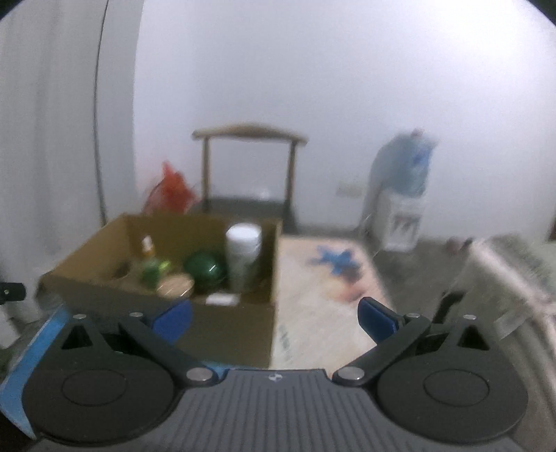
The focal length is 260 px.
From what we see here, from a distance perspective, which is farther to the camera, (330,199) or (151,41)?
(330,199)

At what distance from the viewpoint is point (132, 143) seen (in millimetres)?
1095

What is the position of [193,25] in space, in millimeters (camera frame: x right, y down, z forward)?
(-546, -1408, 1235)

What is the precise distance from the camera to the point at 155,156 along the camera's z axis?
1.330 m

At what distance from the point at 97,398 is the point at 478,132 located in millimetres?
2159

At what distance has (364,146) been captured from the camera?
1552 mm

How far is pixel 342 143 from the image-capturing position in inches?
61.38

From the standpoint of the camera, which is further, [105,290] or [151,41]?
[151,41]

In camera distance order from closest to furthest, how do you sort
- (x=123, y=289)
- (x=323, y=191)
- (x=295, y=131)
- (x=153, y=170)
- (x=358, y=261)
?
1. (x=123, y=289)
2. (x=358, y=261)
3. (x=153, y=170)
4. (x=295, y=131)
5. (x=323, y=191)

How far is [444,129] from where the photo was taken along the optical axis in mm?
1399

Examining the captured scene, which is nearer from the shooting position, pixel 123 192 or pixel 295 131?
pixel 123 192

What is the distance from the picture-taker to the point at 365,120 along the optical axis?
4.827 ft

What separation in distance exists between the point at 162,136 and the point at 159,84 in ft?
1.058

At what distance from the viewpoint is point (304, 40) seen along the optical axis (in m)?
1.272

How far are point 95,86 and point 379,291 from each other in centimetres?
155.2

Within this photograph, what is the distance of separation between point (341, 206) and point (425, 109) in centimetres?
91.7

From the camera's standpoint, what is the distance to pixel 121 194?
1.226 meters

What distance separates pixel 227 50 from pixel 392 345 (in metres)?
1.794

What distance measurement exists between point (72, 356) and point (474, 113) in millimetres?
2143

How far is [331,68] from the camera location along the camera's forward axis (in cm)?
134.1

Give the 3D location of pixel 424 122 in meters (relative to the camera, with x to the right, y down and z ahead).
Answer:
(0.992, -0.762, 1.408)

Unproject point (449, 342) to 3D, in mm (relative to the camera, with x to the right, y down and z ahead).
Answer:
(54, 32, 62)

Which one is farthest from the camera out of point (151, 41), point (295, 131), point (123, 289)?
point (295, 131)
